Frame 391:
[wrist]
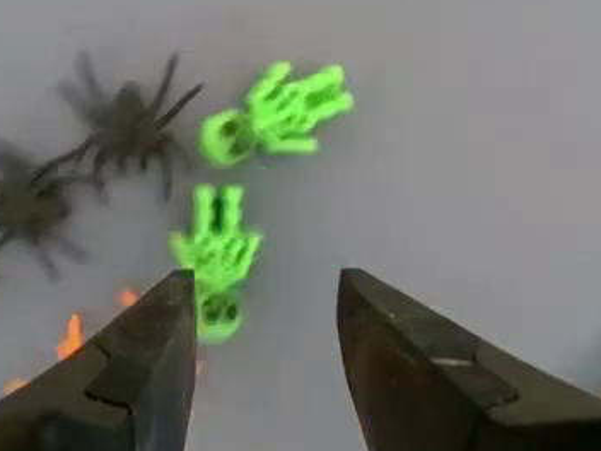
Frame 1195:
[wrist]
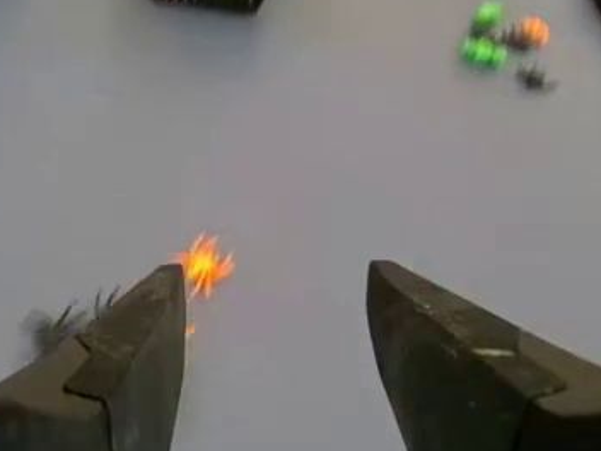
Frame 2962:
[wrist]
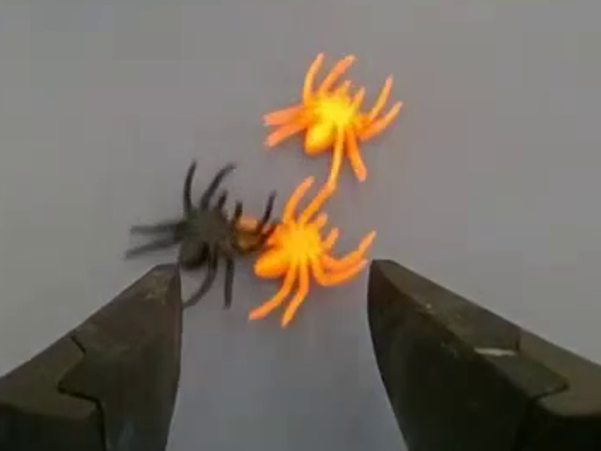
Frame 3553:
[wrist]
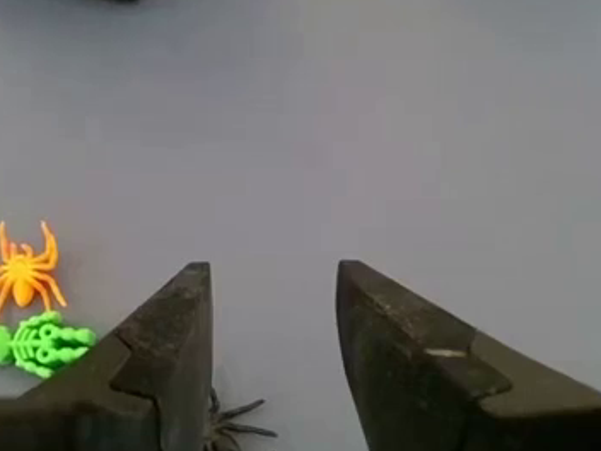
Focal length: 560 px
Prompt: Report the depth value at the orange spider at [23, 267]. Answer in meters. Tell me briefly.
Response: 0.164 meters.

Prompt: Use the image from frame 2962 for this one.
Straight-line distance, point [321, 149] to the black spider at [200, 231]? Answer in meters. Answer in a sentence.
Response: The distance is about 0.037 meters.

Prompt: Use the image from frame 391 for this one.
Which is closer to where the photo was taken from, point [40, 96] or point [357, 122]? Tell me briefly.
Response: Going with point [40, 96].

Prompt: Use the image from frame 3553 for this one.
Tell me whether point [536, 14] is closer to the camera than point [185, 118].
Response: no

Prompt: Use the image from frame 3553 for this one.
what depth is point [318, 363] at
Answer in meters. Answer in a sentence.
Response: I'd estimate 0.168 meters.

